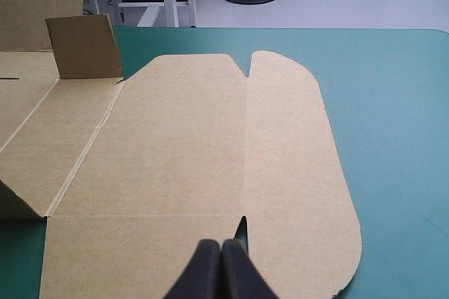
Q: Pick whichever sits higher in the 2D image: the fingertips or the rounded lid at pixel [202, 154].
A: The rounded lid at pixel [202, 154] is higher in the 2D image.
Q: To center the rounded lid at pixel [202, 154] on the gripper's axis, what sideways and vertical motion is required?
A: Shift 17 mm left and 64 mm down.
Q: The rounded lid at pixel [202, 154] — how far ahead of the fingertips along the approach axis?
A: I'd say 300 mm.
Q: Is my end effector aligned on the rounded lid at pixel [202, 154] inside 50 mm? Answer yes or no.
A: no
